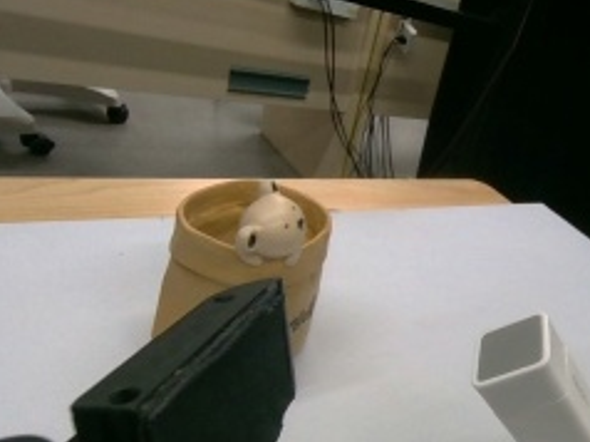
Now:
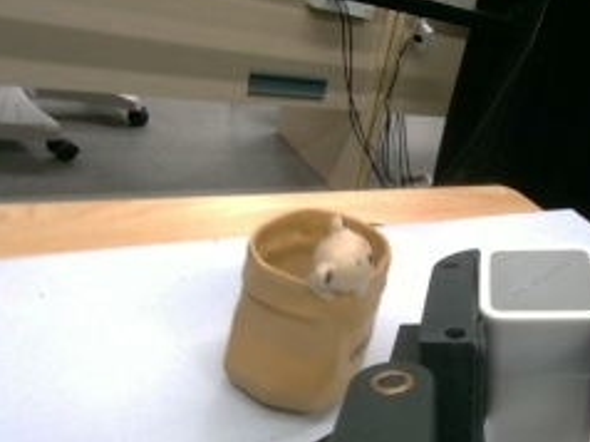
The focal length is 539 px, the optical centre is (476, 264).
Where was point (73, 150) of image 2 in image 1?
[47, 145]
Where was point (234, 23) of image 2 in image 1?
[214, 19]
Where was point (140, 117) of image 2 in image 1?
[119, 114]
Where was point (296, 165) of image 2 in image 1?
[278, 165]
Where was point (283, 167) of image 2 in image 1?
[265, 167]
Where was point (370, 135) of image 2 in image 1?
[353, 136]
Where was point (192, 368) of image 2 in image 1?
[120, 341]
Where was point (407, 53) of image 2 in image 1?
[391, 54]
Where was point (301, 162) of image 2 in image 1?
[283, 163]
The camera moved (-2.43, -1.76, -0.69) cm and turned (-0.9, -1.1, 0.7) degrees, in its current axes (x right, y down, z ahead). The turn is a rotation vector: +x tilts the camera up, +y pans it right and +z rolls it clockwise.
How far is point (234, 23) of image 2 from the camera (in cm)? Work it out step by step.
Match in image 1: (214, 19)
Lens distortion: small
With the camera's turn undone = (214, 19) rotated by (0.9, 1.1, -0.7) degrees = (222, 14)
Parallax in x = 222 - 234 = -12 px
Pixels from centre = 222 - 476 = -254 px
Depth = (focal length * move right - pixels from centre * move ahead) / parallax = (539 * (-2.43) - (-254) * (-0.69)) / (-12) = (-1309.77 - 175.26) / (-12) = -1485.03 / (-12) = 123.8 cm
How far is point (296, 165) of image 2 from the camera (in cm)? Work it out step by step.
Match in image 1: (278, 165)
Lens distortion: small
With the camera's turn undone = (278, 165) rotated by (0.9, 1.1, -0.7) degrees = (288, 159)
Parallax in x = 288 - 296 = -8 px, too small to triangulate
Depth: about 188.9 cm
